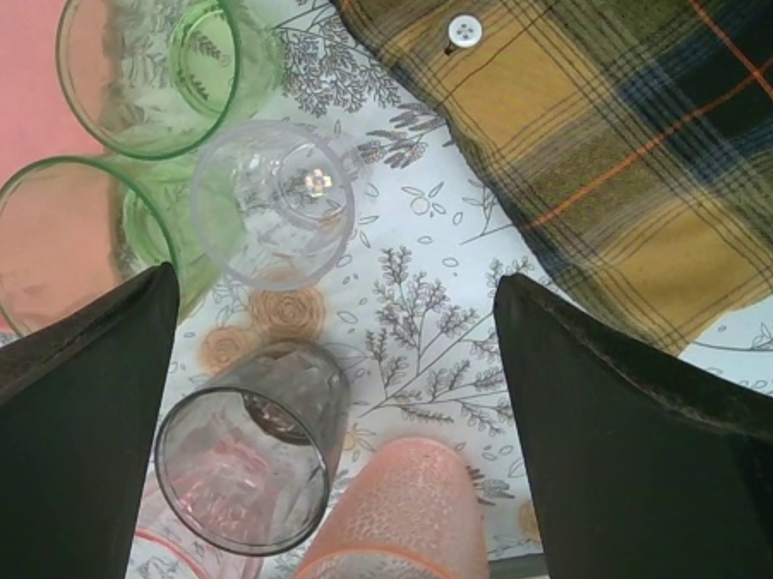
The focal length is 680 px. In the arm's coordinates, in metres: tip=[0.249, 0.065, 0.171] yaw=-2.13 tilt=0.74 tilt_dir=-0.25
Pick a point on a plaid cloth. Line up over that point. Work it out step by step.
Plaid cloth: pixel (669, 112)
Where the gripper would land: (437, 183)
Error right in the image ~ 0.088 m
Error up in the image ~ 0.035 m
Image right, in the arm's axes = (cos(yaw), sin(yaw)) = (cos(-2.13), sin(-2.13)) = (-0.531, -0.848)
Image up, in the arm's axes = (-sin(yaw), cos(yaw)) = (0.848, -0.531)
Move = error right * image right + error up * image up = 0.088 * (-0.531, -0.848) + 0.035 * (0.848, -0.531) = (-0.017, -0.093) m
Target = tip + move = (0.249, 0.065) + (-0.017, -0.093) = (0.232, -0.028) m
Distance to move = sqrt((-0.017)**2 + (-0.093)**2) = 0.095 m
Lined up before moving (within 0.02 m)? 0.095 >= 0.02, so no
